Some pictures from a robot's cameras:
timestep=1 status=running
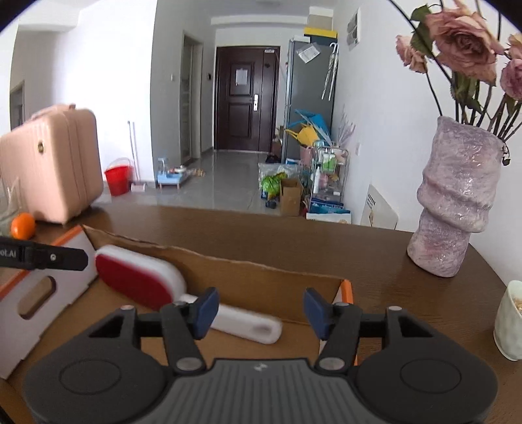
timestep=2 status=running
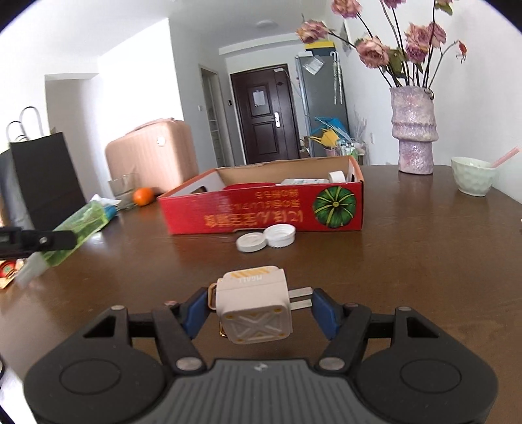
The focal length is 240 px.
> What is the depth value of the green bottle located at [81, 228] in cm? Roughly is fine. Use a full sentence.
From the lens, the green bottle located at [81, 228] is about 19 centimeters away.
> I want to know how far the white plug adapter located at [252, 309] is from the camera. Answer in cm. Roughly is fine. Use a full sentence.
The camera depth at the white plug adapter located at [252, 309] is 12 centimeters.
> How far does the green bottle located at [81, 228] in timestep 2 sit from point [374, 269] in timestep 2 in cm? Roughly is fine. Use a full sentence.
Between point [374, 269] in timestep 2 and the green bottle located at [81, 228] in timestep 2, the distance is 30 centimeters.
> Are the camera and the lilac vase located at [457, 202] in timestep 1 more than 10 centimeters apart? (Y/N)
Y.
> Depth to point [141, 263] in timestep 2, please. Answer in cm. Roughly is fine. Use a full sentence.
Point [141, 263] in timestep 2 appears at a camera distance of 34 centimeters.
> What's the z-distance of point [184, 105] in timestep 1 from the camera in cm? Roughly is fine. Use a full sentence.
The estimated depth of point [184, 105] in timestep 1 from the camera is 306 centimeters.
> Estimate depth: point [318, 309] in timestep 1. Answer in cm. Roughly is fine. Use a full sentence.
Seen from the camera, point [318, 309] in timestep 1 lies at a depth of 10 centimeters.
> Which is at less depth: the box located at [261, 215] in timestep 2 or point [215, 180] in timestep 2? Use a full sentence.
Looking at the box located at [261, 215] in timestep 2 and point [215, 180] in timestep 2, what sits nearer the lens is the box located at [261, 215] in timestep 2.
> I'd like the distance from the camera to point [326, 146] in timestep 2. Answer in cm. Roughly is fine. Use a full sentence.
Looking through the camera, point [326, 146] in timestep 2 is about 256 centimeters away.
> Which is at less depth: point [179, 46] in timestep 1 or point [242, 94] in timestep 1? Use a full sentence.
Comparing point [179, 46] in timestep 1 and point [242, 94] in timestep 1, the smaller distance from the camera belongs to point [179, 46] in timestep 1.
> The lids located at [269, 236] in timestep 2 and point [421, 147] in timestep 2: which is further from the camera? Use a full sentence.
Comparing how far the lids located at [269, 236] in timestep 2 and point [421, 147] in timestep 2 are from the camera, the farther is point [421, 147] in timestep 2.
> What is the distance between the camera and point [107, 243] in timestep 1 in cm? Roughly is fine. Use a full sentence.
Seen from the camera, point [107, 243] in timestep 1 lies at a depth of 26 centimeters.
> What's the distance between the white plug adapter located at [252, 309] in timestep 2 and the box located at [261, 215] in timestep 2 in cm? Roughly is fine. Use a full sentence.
The distance from the white plug adapter located at [252, 309] in timestep 2 to the box located at [261, 215] in timestep 2 is 24 centimeters.
